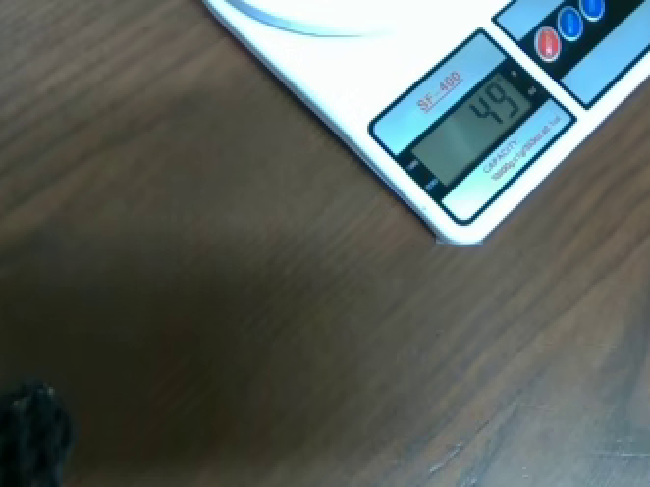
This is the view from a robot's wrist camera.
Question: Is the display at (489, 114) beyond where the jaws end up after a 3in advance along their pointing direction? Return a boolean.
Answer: true

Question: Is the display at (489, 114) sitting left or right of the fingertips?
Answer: right

